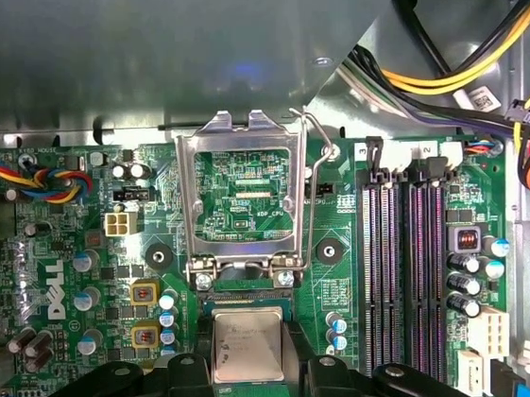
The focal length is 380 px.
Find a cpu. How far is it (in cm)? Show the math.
Position in the image: (247, 342)
Edges: (247, 309), (248, 381)
Apparent span = sqrt((248 - 247)^2 + (381 - 309)^2) = 72 px
Real span: about 3.2 cm
Depth = focal length * real span / apparent span = 380 * 3.2 / 72 = 16.9 cm
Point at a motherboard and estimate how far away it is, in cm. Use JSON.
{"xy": [58, 266], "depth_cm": 16.5}
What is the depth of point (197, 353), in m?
0.12
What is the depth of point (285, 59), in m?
0.09
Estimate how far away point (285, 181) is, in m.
0.17
